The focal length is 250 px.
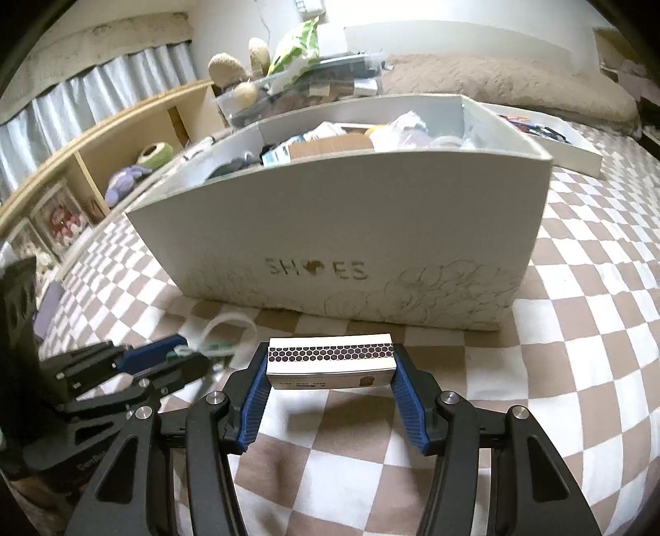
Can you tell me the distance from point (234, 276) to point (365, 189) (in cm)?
12.3

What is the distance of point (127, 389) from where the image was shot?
0.10 meters

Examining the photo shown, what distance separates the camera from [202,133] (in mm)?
965

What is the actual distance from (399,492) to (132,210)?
273mm

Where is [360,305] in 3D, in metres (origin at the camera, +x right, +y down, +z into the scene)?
(0.018, 0.014, 0.160)

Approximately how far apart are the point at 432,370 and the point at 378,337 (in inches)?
2.01

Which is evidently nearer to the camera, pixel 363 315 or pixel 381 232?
pixel 381 232

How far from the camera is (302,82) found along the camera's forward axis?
375mm

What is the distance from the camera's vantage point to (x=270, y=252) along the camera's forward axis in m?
0.15

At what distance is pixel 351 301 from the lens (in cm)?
15.9

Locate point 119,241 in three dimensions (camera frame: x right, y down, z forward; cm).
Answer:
(-45.6, -8.9, 40.0)

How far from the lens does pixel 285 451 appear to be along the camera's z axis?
0.385ft

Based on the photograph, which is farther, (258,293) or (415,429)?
(258,293)

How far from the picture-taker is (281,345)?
0.355ft

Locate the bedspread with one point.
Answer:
(578,371)

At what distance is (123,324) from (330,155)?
29.1 cm

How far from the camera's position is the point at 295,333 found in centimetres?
17.8
